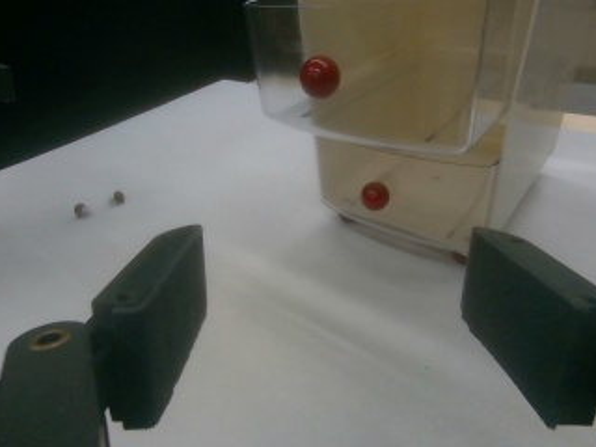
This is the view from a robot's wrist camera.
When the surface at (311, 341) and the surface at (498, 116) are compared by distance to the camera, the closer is the surface at (498, 116).
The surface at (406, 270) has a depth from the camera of 0.275 meters.
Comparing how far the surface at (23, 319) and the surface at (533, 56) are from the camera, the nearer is the surface at (533, 56).
